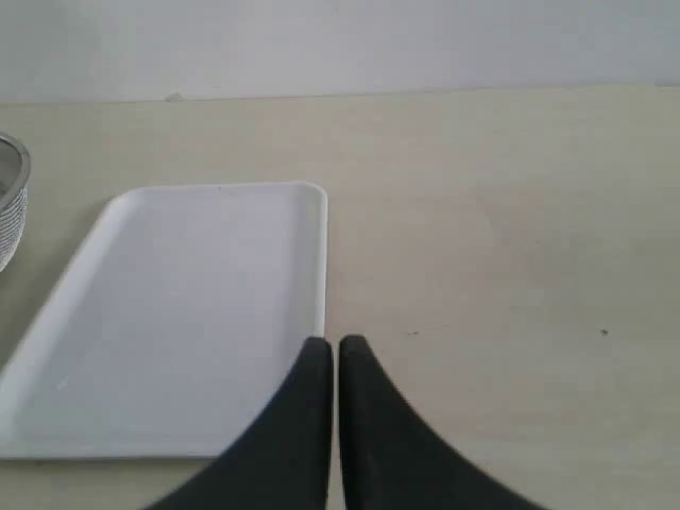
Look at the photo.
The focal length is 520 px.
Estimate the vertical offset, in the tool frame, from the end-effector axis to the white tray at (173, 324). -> Down: 12.4 centimeters.
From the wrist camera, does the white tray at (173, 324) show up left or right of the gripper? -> Left.
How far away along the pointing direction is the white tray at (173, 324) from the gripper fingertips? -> Approx. 23.5 centimeters.
